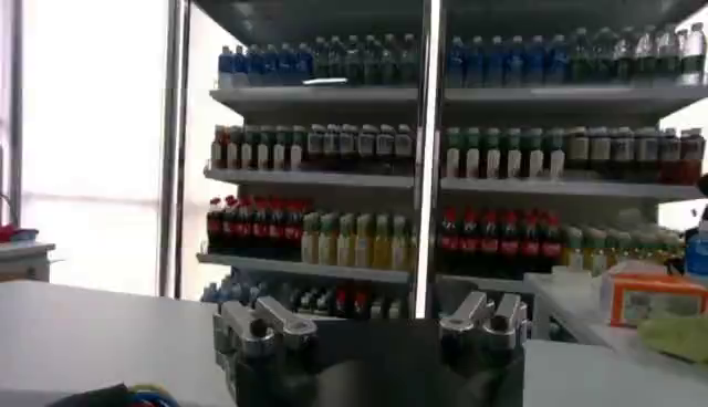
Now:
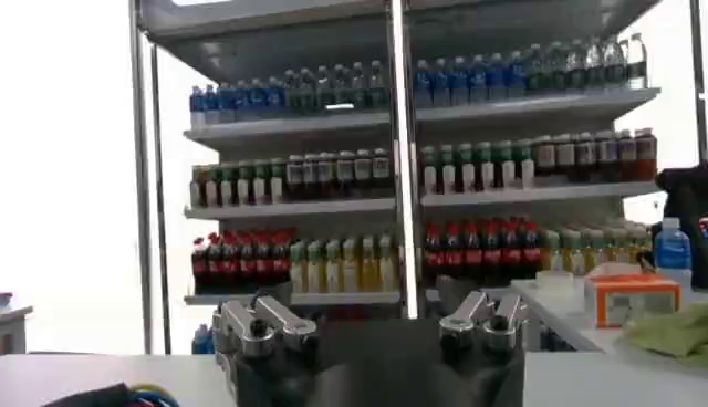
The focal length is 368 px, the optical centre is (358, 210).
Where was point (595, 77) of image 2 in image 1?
[644, 69]
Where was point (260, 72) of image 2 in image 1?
[291, 37]
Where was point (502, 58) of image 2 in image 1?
[544, 41]
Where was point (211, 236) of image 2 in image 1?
[228, 197]
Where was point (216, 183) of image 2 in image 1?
[237, 145]
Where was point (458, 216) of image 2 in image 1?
[478, 202]
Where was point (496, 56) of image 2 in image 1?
[537, 39]
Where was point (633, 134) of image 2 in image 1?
[679, 134]
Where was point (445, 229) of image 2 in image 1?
[462, 215]
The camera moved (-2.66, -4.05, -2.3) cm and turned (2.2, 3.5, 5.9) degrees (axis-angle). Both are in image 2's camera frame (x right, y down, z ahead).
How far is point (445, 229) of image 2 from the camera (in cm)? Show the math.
Same point in image 1: (462, 215)
Lens distortion: small
Without the rotation = (462, 215) rotated by (-2.2, -3.5, -5.9) degrees = (439, 220)
Shift in y = 220 − 229 = -9 px, too small to triangulate
Depth by eye ≈ 145.8 cm
